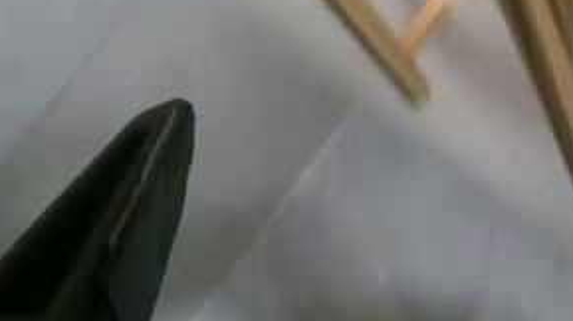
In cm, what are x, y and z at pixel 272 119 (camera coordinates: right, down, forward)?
(-1.5, -5.3, 85.9)

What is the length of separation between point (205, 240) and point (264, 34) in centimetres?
31.3

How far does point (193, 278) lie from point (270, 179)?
19.1cm

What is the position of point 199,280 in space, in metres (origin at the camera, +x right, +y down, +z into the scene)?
(-0.123, 0.176, 0.995)

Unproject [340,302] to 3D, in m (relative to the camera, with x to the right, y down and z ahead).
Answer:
(0.077, 0.197, 0.908)

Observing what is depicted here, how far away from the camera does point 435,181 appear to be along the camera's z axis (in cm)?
85.5

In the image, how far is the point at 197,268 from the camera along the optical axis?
0.972m

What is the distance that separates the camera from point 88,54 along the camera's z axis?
2.140ft

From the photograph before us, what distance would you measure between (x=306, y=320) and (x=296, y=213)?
156 mm

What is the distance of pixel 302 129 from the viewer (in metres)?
0.906

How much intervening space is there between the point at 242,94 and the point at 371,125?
22.0 cm

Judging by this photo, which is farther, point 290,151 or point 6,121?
point 290,151

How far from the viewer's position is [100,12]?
0.634 meters

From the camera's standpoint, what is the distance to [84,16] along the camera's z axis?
0.628 metres

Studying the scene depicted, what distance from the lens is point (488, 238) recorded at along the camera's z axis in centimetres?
79.5

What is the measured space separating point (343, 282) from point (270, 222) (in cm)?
15.1

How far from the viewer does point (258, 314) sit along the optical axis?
3.254 ft

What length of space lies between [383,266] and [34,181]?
0.439 m

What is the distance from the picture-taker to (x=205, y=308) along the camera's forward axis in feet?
3.454
